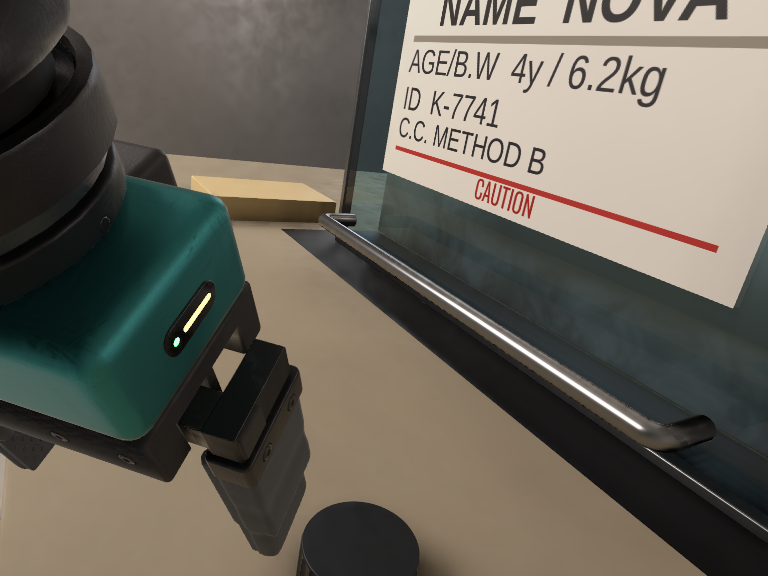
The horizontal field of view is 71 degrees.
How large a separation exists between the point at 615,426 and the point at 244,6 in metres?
2.18

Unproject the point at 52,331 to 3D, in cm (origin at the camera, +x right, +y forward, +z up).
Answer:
(-5.7, 9.3, -0.7)

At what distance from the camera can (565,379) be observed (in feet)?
1.28

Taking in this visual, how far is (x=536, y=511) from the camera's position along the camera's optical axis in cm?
34.8

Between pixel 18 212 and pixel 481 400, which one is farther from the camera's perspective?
pixel 481 400

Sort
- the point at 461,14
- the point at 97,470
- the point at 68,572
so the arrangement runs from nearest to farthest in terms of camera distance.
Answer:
the point at 68,572
the point at 97,470
the point at 461,14

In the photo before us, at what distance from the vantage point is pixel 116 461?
124 mm

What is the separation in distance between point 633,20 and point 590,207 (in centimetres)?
14.6

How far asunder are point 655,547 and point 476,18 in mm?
511

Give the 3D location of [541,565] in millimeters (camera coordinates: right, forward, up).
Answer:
(90, 306, -158)

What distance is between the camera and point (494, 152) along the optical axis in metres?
0.56

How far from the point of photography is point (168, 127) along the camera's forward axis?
6.852 ft

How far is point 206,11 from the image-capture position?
200.7 cm

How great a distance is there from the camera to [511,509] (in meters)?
0.35

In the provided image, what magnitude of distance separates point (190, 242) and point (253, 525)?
9.9 centimetres

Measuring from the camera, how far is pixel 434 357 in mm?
535

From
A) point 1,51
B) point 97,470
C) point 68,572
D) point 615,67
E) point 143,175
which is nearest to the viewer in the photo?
point 1,51

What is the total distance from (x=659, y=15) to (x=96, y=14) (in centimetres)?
200.9

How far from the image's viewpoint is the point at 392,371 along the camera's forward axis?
1.619 ft

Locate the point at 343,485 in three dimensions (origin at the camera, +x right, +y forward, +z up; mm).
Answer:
(-26, 341, -125)

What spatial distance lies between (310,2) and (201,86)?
0.56 meters

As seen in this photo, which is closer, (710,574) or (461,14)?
(710,574)

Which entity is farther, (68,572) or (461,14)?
(461,14)
